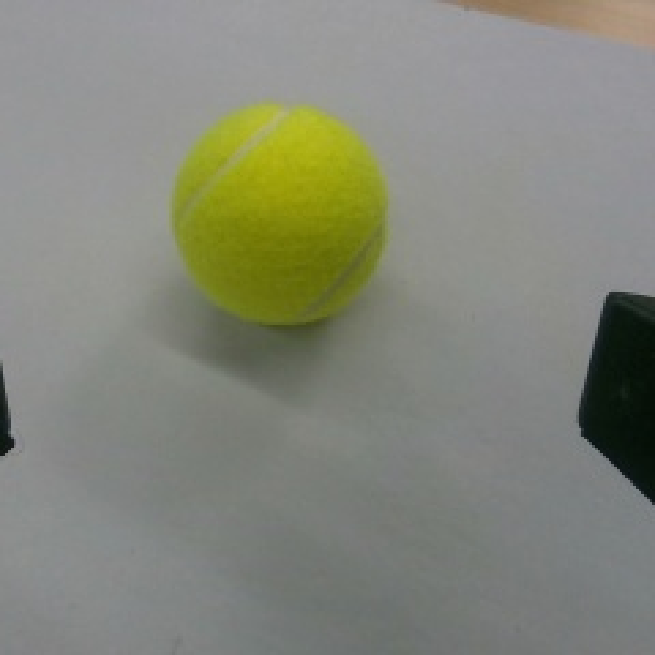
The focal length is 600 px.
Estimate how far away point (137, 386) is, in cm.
19.1
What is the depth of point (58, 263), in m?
0.222
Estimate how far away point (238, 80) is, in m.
0.288
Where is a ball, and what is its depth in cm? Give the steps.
Pixel: (282, 197)
Endpoints: (279, 107), (279, 323)
Size in the image = 323 - 107 = 216 px
Physical size ~ 6.1 cm
Distance from the camera = focal length * physical size / size in the image = 600 * 6.1 / 216 = 16.9 cm
